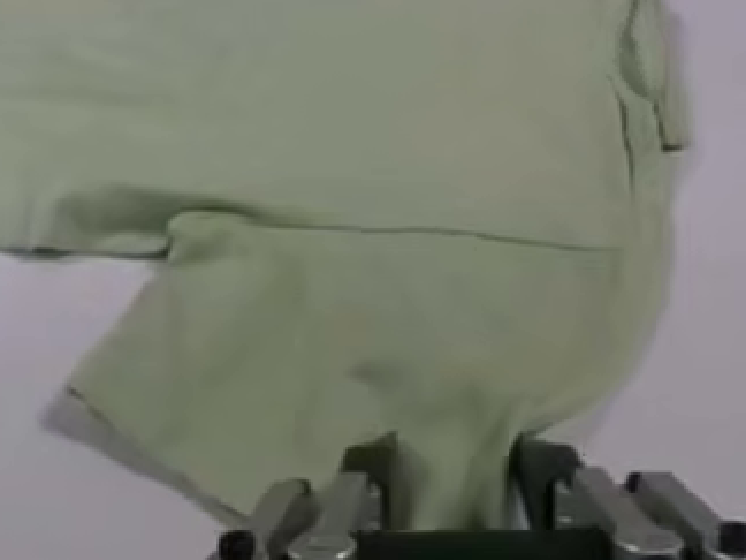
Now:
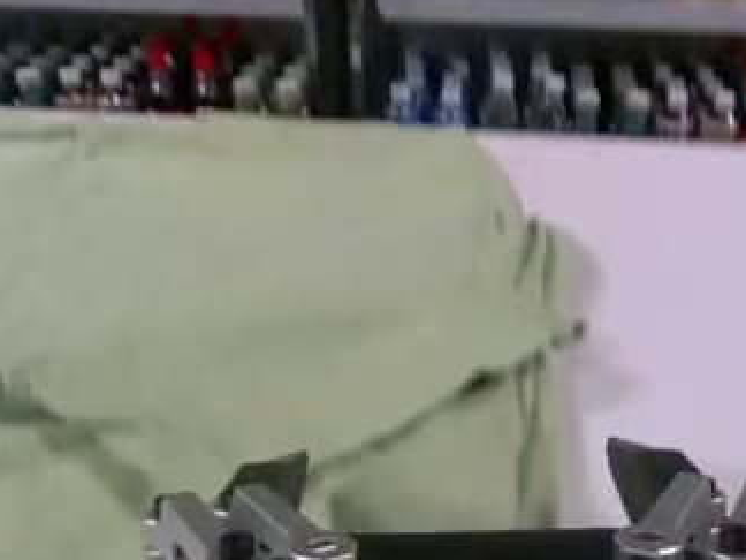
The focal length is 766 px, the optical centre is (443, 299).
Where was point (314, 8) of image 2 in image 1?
out of view
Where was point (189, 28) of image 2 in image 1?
out of view
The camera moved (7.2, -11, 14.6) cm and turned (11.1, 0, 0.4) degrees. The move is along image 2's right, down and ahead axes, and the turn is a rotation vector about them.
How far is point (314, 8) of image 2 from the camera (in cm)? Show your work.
Match in image 1: out of view, so can't triangulate
Depth ≈ 105.8 cm
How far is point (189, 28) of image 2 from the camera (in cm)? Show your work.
Match in image 1: out of view, so can't triangulate
Depth ≈ 134.0 cm
